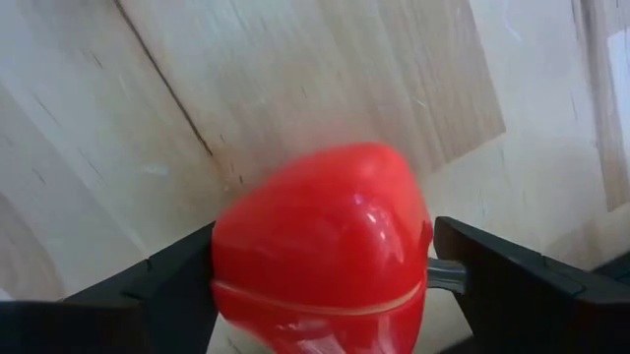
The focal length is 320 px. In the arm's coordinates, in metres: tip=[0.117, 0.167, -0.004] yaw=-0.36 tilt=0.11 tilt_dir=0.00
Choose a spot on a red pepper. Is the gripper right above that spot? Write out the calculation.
Red pepper: at (320, 246)
Where the gripper would land: (345, 230)
Gap right in the image ≈ -0.012 m
Gap up in the image ≈ 0.015 m (measured in the arm's xy plane; from this camera angle, the point appears below the landing spot)
Image right, in the arm's axes = (cos(yaw), sin(yaw)) = (cos(-0.36), sin(-0.36)) = (0.936, -0.352)
Image up, in the arm's axes = (-sin(yaw), cos(yaw)) = (0.352, 0.936)
Move = gap right × image right + gap up × image up = -0.012 × (0.936, -0.352) + 0.015 × (0.352, 0.936) = (-0.006, 0.018) m
New position = tip + move = (0.117, 0.167) + (-0.006, 0.018) = (0.111, 0.185) m
Distance to move = √((-0.006)² + 0.018²) = 0.019 m
Lined up (within 0.02 m)? 0.019 < 0.02, so yes
